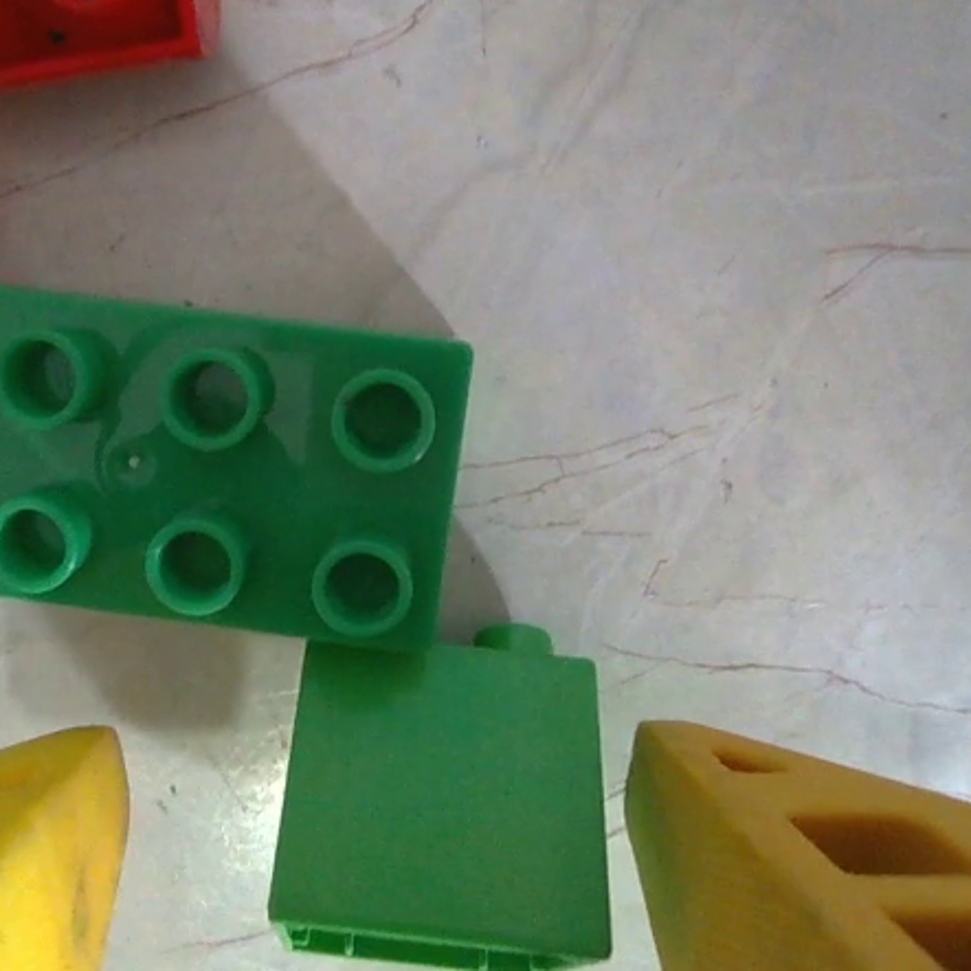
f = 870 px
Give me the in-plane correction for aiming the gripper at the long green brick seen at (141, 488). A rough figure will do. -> left by 2 cm; up by 3 cm
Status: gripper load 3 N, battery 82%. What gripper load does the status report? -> The reported gripper load is 3 N.
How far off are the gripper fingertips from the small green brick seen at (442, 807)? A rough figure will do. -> approximately 1 cm
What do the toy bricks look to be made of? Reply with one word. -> Plastic
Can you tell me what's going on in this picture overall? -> Two green toy bricks sit close together on a pale, marble-like surface with thin reddish veins, and part of a red piece shows at the top left. Two yellow gripper fingers come in from the bottom corners, on either side of the lower green brick.
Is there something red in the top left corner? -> Yes, part of a red object is visible in the top left corner.
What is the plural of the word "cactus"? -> Cacti or cactuses
